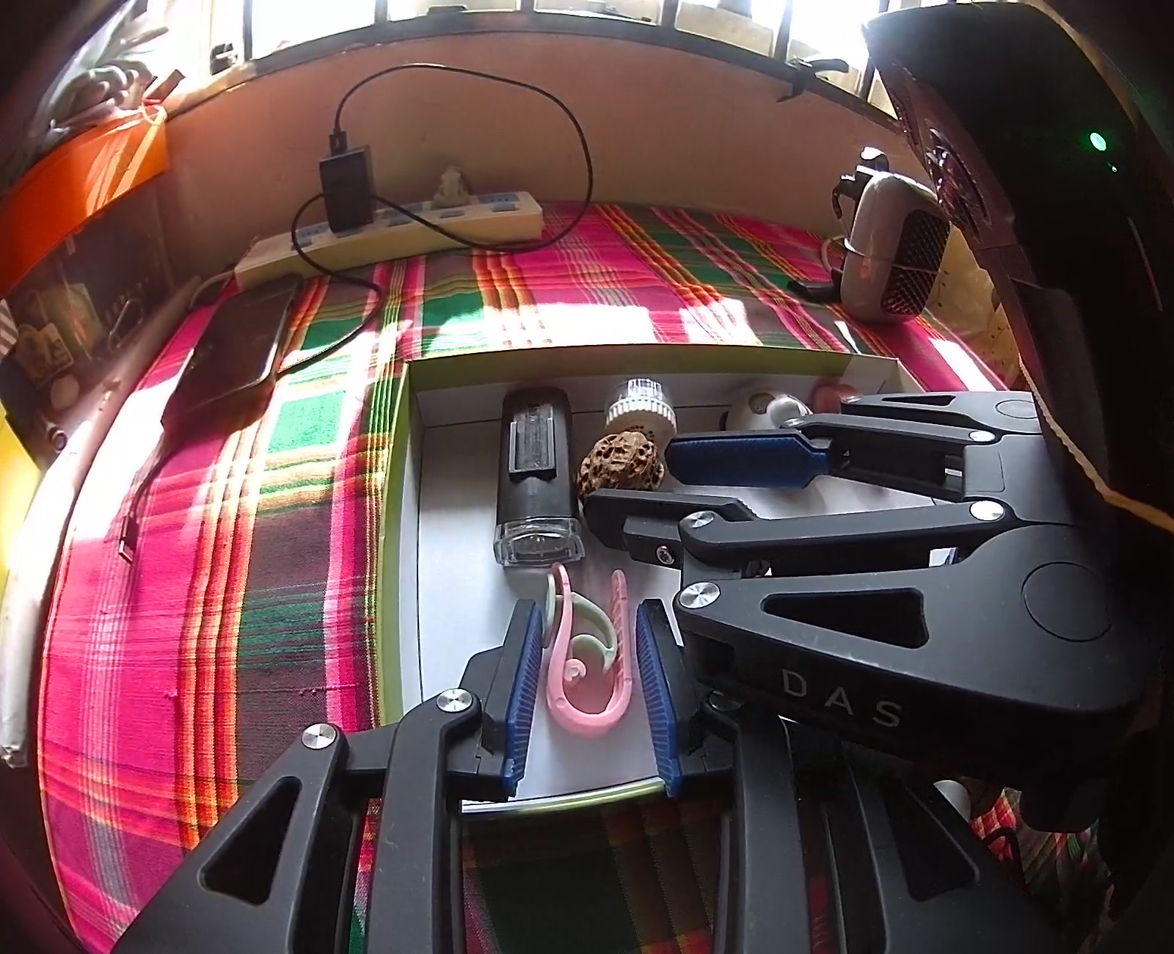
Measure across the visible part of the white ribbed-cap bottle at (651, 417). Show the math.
Actual span ≈ 2.5 cm
Edges: (614, 400), (676, 429)
Span in pixels = √((676 − 614)² + (429 − 400)²) = 68 px
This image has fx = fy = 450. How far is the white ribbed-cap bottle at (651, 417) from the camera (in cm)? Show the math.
Depth = focal length × actual span ÷ span in pixels = 450 × 2.5 ÷ 68 = 16.5 cm
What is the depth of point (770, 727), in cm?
6.6
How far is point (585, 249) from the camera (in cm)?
31.4
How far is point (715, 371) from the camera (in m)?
0.184
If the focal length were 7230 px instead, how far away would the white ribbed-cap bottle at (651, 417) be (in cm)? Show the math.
Depth = focal length × actual span ÷ span in pixels = 7230 × 2.5 ÷ 68 = 265.8 cm
